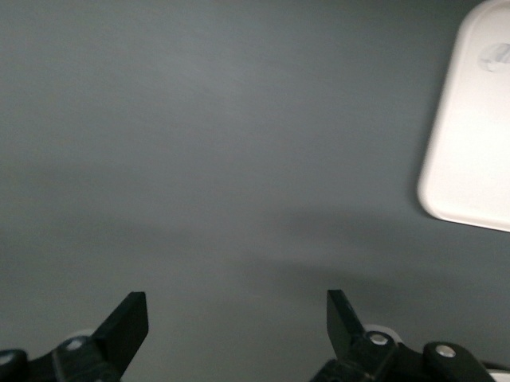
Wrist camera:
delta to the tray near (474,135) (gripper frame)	Right by 24.1 cm, up by 11.0 cm, forward by 17.2 cm
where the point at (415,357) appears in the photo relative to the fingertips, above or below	Below
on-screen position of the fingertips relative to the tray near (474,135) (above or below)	Below
